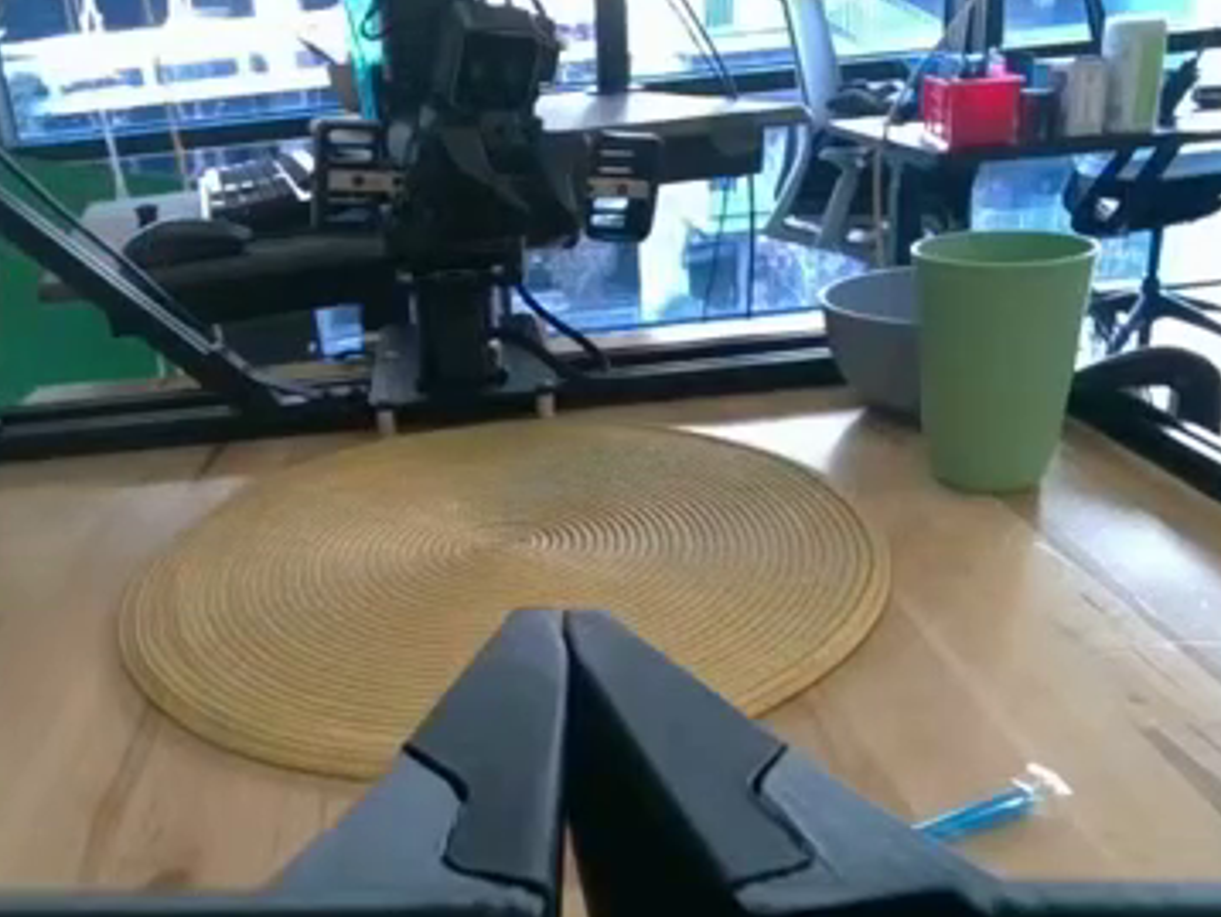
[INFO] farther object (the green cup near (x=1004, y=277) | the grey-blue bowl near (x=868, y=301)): The grey-blue bowl.
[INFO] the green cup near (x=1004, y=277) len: 14 cm.
